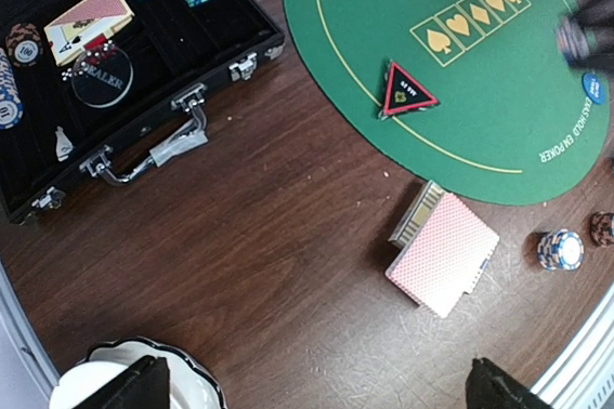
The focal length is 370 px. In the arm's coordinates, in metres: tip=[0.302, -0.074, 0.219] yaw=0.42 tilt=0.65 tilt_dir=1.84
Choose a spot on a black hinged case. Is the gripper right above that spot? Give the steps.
Black hinged case: at (201, 58)
Spot straight below the gripper: (286, 310)
Gap right in the image: about -0.083 m
Gap up in the image: about 0.220 m
Image right, in the arm's axes = (cos(yaw), sin(yaw)) = (cos(0.42), sin(0.42)) = (0.913, 0.408)
Image up, in the arm's axes = (-sin(yaw), cos(yaw)) = (-0.408, 0.913)
Move = gap right * image right + gap up * image up = -0.083 * (0.913, 0.408) + 0.220 * (-0.408, 0.913) = (-0.166, 0.167) m
Goal = tip + move = (0.302, -0.074) + (-0.166, 0.167) = (0.136, 0.093) m
Length of the move = sqrt((-0.166)^2 + 0.167^2) = 0.235 m
Lined up (within 0.02 m)? 0.235 >= 0.02, so no
